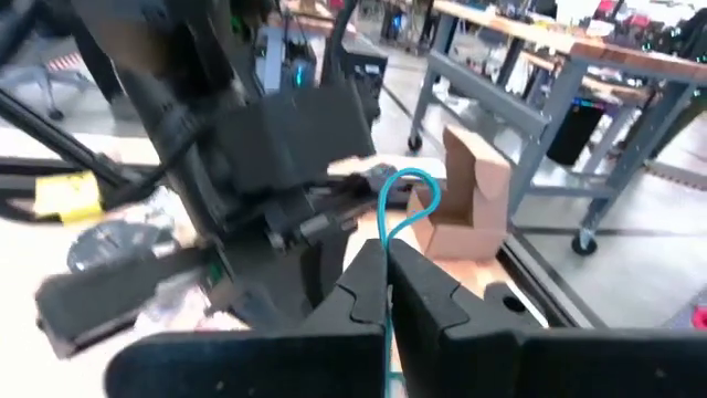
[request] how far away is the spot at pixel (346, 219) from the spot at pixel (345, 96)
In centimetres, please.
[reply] Approx. 6.8cm.
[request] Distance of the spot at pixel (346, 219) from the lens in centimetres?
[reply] Approx. 19.0cm.
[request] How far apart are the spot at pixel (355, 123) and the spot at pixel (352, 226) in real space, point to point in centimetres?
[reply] Approx. 6.1cm.
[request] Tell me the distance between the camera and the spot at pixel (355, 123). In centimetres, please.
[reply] Approx. 14.9cm.
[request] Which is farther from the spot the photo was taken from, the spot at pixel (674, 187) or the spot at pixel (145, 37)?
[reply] The spot at pixel (674, 187).
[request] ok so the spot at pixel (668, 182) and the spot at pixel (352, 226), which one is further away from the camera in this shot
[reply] The spot at pixel (668, 182).
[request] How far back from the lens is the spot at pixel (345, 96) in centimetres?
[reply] Approx. 14.6cm.
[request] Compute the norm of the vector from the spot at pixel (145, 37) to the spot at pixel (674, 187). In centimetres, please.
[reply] Approx. 404.1cm.
